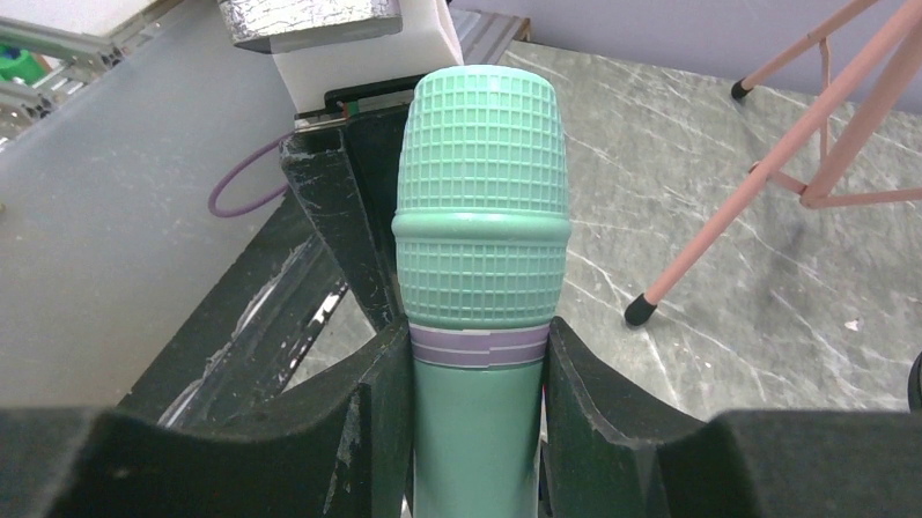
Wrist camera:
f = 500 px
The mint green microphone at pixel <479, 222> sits 51 mm from the gripper's fingertips.
